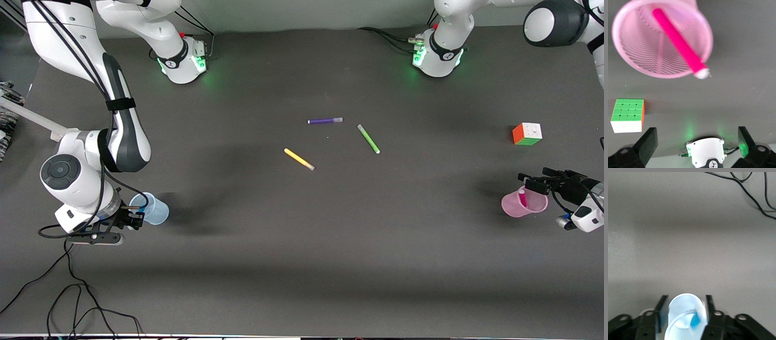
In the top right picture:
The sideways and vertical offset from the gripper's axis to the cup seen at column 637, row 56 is 0.067 m left and 0.092 m up.
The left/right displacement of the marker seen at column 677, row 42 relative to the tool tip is 0.019 m left.
